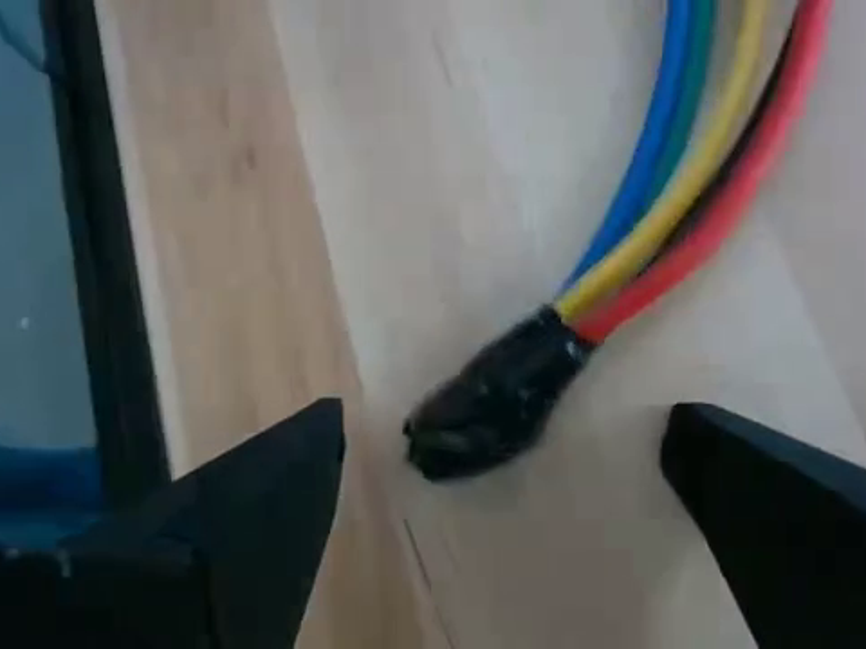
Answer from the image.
1. Is it wrong to say that the thin black strip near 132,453 sits right of the small black connector block near 473,424 from the camera's point of view?
yes
2. Sweeping the thin black strip closer to the small black connector block near 473,424: fingers go on which side of the thin black strip, right or left, in the camera view?
left
